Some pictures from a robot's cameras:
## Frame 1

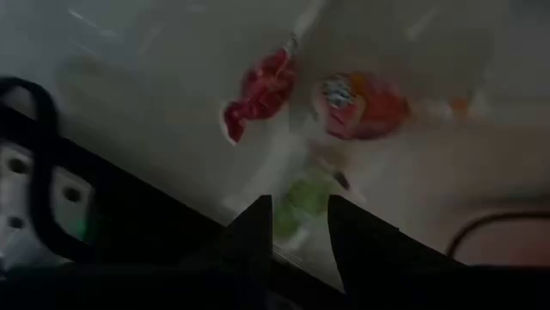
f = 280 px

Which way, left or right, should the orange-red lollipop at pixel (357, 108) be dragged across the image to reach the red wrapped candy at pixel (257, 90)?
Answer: left
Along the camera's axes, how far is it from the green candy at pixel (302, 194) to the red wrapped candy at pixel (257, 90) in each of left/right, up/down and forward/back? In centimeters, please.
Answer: left by 2.4cm; up by 5.1cm; back by 3.2cm
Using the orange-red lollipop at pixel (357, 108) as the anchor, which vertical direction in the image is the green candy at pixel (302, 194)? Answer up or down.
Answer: down
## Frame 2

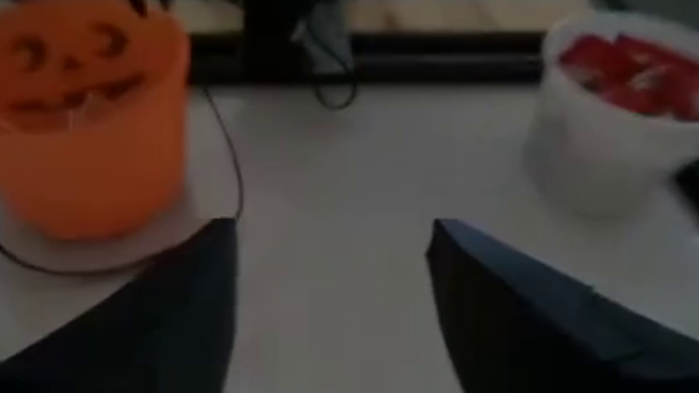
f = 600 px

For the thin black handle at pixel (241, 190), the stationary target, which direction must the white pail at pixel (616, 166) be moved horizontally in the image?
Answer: left
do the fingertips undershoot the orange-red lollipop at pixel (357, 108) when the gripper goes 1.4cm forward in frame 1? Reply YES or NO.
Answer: YES
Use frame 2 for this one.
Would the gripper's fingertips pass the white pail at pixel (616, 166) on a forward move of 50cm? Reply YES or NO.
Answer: YES
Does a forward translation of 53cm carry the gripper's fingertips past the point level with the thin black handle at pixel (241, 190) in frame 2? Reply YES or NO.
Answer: YES
